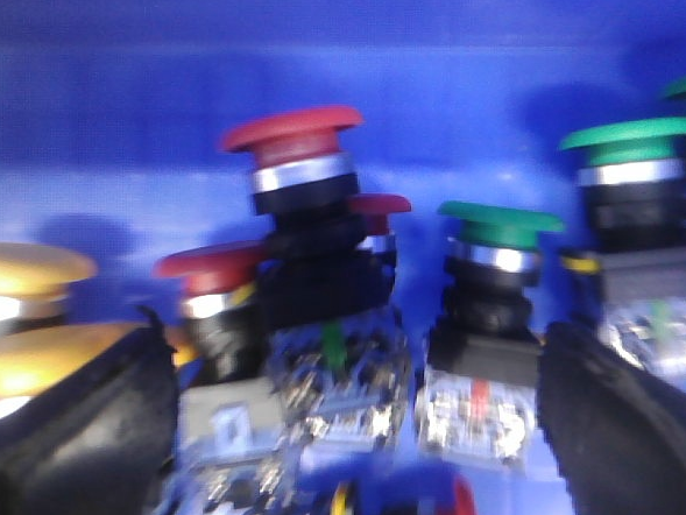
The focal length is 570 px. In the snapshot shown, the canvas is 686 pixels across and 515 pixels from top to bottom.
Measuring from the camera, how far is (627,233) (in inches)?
6.61

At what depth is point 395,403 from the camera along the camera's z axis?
14.4 centimetres

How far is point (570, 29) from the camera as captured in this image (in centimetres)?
17.5

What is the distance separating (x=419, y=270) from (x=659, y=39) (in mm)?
107

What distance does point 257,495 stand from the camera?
171mm

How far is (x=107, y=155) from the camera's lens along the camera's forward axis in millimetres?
196

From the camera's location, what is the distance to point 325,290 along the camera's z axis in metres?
0.141

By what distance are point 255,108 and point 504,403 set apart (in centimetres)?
12.4

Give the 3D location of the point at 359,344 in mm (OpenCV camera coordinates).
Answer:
(4, 21, 140)

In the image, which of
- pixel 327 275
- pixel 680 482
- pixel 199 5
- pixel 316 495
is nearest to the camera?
pixel 680 482

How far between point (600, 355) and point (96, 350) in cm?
11.6

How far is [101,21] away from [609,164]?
0.159m

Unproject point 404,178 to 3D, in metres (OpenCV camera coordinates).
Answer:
(0.021, -0.027, 0.193)

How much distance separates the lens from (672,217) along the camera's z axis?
16.4cm

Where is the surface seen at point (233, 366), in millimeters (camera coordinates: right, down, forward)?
(-32, 31, 167)

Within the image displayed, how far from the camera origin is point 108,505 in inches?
3.33

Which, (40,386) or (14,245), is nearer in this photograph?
(40,386)

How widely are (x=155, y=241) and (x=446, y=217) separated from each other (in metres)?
0.099

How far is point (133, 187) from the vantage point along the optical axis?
196mm

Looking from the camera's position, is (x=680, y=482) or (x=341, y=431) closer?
(x=680, y=482)

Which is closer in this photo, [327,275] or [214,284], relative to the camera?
[327,275]

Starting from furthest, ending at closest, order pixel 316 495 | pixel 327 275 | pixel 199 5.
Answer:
pixel 316 495
pixel 199 5
pixel 327 275

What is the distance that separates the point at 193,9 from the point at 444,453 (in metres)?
0.150
